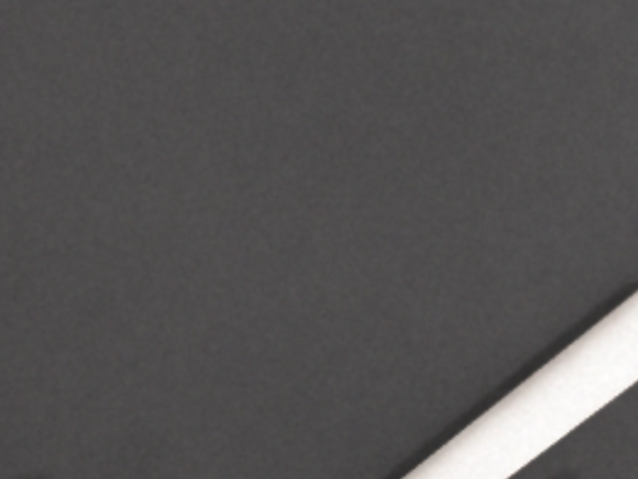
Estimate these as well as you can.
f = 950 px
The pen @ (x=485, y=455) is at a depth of 5.2 inches.
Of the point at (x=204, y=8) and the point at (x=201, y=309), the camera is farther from the point at (x=201, y=309).
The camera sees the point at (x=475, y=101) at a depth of 4.5 inches.
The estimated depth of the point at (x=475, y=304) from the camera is 5.1 inches.
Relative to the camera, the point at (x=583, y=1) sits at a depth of 4.2 inches.
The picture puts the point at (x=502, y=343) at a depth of 5.2 inches.
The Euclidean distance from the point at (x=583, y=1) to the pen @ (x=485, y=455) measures 2.5 inches.
